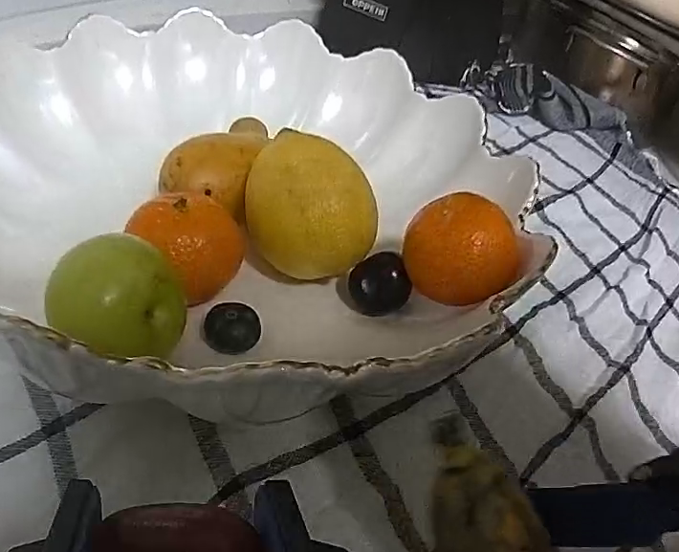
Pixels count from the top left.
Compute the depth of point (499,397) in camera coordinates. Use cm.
The z-distance from the camera to point (499,397) is 24.7 cm.

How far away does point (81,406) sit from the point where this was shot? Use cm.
Looking through the camera, point (81,406) is about 19.3 cm away.

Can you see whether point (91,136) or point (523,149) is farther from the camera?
Between point (91,136) and point (523,149), the greater distance from the camera belongs to point (523,149).

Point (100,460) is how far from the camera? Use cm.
In this image, the depth of point (100,460) is roughly 18.0 cm.

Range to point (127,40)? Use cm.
From the lens, point (127,40) is about 31.3 cm away.

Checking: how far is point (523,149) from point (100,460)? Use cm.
Straight-line distance, point (523,149) to point (100,460): 39.1 cm.

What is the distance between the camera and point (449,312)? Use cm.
Relative to the camera, point (449,312) sits at a depth of 22.4 cm.

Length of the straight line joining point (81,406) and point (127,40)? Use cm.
The vector from point (81,406) to point (127,40) has a length of 22.6 cm.

